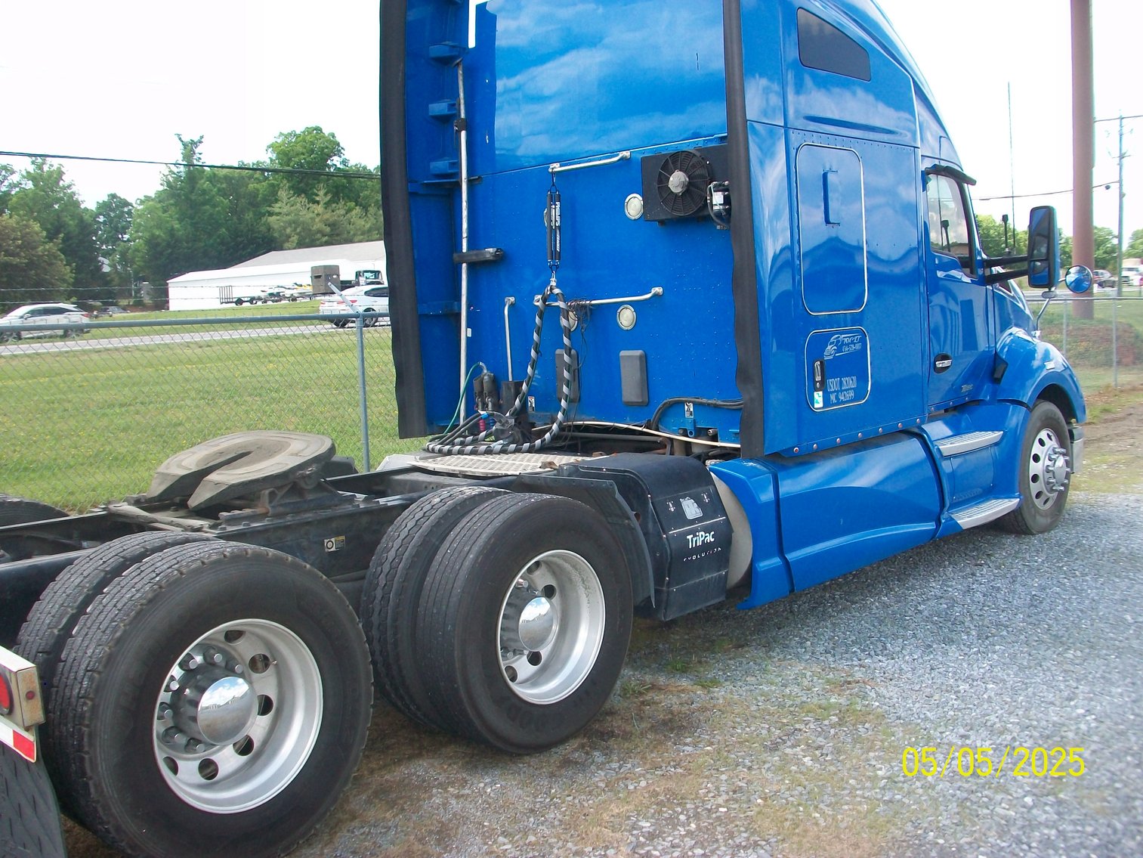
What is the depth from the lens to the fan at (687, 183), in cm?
560.0
